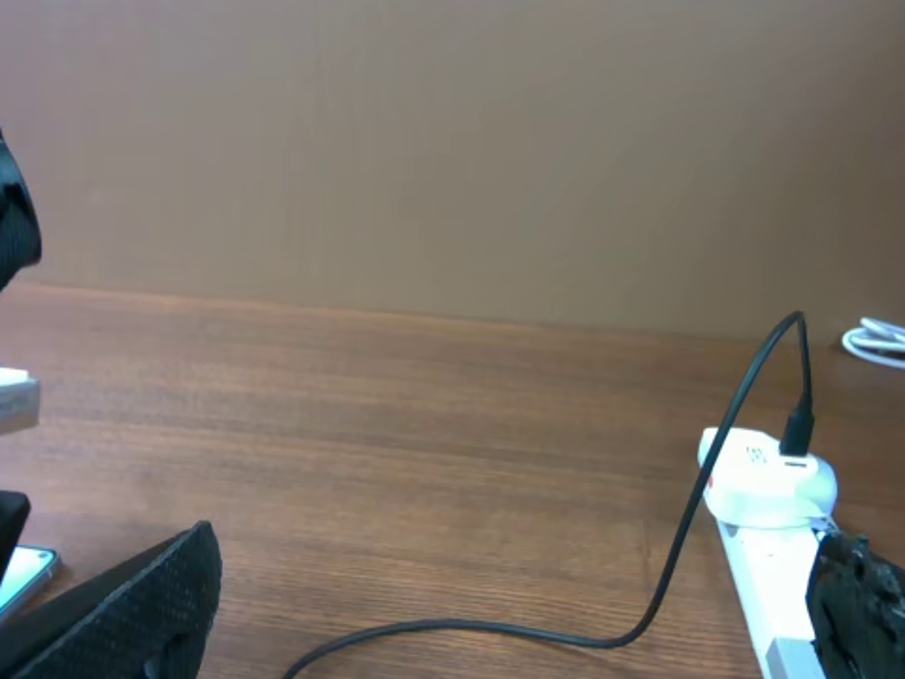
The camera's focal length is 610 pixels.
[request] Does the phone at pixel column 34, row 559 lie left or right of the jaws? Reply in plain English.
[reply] To center on the phone at pixel column 34, row 559, the arm must translate left.
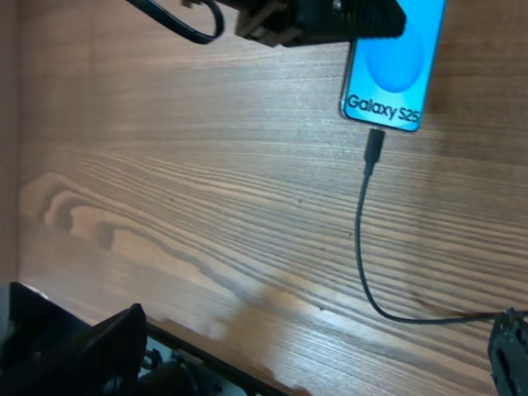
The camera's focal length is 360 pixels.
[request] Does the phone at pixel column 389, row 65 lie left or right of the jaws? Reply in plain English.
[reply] To center on the phone at pixel column 389, row 65, the arm must translate right.
